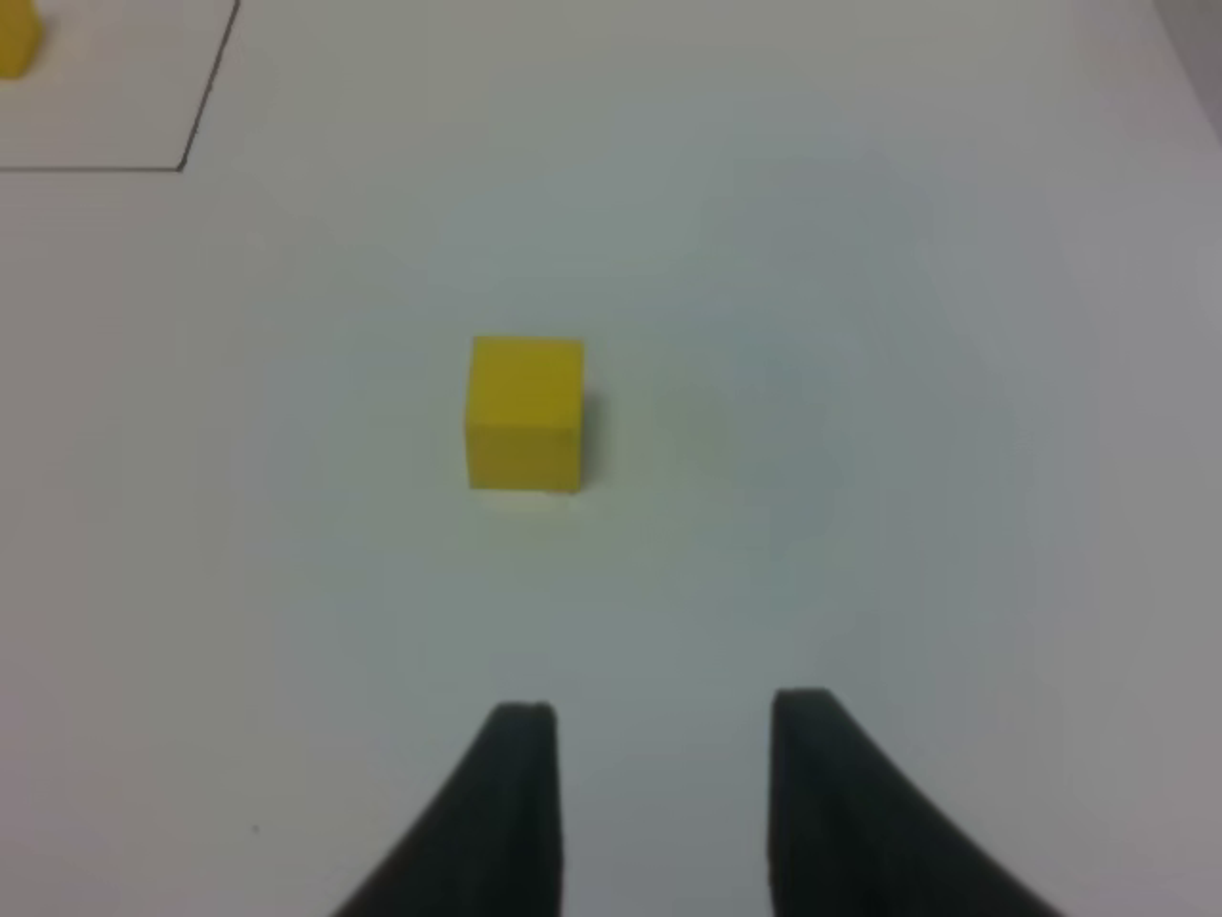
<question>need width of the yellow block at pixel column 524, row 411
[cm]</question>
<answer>3.9 cm</answer>
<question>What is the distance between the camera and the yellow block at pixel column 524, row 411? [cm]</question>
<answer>39.4 cm</answer>
